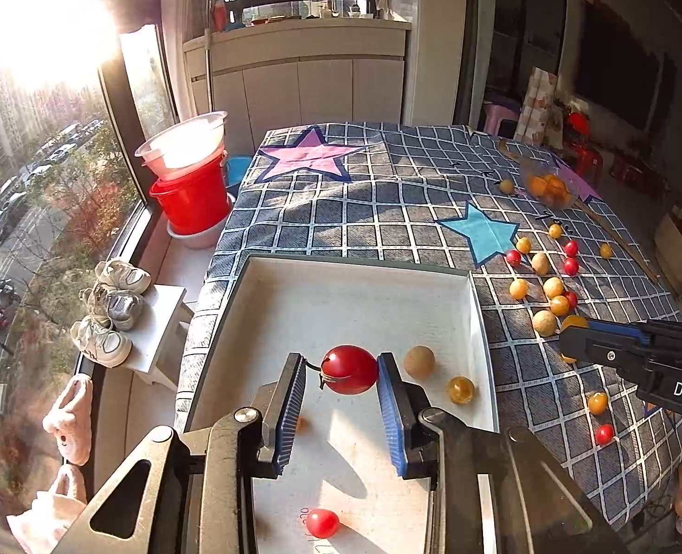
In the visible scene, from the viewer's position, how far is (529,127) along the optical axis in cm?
126.4

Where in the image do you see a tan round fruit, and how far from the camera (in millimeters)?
(419, 363), 200 millimeters

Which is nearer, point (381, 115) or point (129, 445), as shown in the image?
point (129, 445)

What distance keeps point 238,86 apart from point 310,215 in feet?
4.454

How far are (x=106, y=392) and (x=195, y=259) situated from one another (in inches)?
26.22

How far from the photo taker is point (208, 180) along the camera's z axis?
0.979m

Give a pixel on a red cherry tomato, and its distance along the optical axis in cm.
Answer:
(350, 370), 10.8 cm

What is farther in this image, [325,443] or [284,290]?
[284,290]

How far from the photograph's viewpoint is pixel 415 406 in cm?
8.4

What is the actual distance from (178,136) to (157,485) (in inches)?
49.65

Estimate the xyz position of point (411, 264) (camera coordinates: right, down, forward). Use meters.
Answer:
(0.064, -0.011, 0.256)

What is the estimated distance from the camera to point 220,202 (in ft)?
3.553

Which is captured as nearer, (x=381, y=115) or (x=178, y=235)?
(x=178, y=235)

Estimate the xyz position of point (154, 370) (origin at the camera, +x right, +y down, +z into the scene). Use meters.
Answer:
(-0.480, 0.234, 0.594)

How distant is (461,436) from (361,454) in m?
0.135

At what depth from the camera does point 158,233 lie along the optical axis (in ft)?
3.485

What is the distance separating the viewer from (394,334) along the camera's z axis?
0.240m

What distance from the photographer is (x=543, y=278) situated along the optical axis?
28.7cm

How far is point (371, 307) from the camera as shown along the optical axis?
0.259 meters

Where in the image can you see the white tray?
(430,306)
